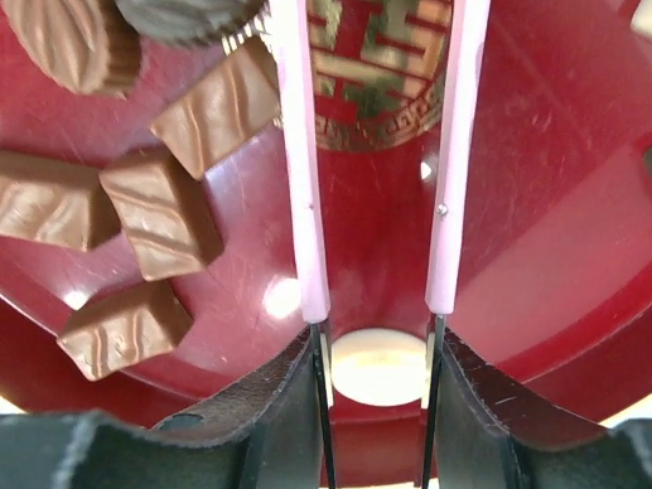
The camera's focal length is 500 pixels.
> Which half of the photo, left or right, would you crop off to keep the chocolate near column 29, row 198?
right
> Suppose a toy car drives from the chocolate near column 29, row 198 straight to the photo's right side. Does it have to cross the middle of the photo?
yes
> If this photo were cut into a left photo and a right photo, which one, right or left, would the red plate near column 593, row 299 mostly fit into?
right
